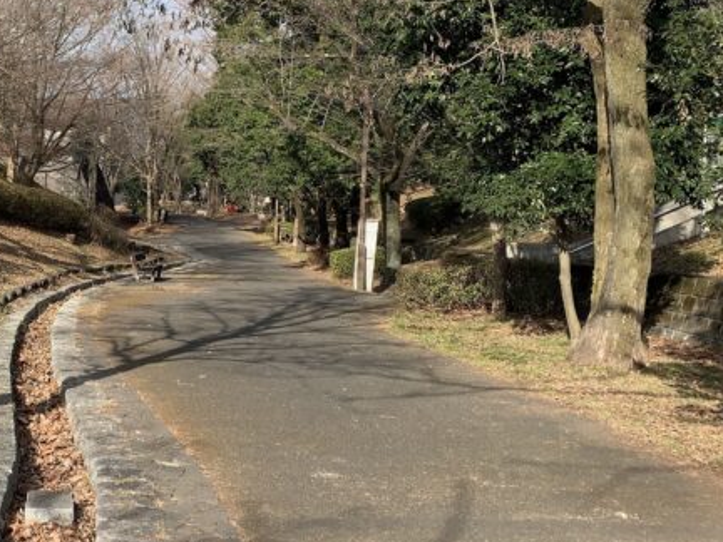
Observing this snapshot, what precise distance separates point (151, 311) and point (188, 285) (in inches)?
263

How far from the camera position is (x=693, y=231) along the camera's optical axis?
58.1 feet

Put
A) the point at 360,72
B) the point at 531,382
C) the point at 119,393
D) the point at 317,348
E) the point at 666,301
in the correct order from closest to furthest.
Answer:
the point at 119,393, the point at 531,382, the point at 317,348, the point at 666,301, the point at 360,72

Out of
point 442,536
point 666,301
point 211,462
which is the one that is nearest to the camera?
point 442,536

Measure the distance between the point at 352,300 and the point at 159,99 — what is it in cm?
3120

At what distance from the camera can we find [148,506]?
5294 mm

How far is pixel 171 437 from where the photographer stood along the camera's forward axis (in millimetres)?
6907

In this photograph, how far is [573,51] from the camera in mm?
12608

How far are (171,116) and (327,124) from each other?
3174 cm

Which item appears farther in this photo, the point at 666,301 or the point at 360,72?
the point at 360,72

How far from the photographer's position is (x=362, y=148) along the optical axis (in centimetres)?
2482

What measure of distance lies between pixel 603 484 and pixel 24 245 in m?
18.3

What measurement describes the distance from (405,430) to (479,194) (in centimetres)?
692

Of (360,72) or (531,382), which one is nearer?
(531,382)

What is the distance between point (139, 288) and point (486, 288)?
25.1 feet

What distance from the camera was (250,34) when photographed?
24.8 m

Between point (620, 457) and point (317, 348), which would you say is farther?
point (317, 348)

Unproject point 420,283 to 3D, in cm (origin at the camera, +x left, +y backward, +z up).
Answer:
(-105, -1779, -24)

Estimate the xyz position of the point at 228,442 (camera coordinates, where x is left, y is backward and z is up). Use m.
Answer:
(0.95, -6.86, -1.22)

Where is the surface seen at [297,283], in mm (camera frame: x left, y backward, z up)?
(1682, -25327, -330)

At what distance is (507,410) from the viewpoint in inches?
335

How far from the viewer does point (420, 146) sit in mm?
23984

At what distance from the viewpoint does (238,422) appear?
755 centimetres
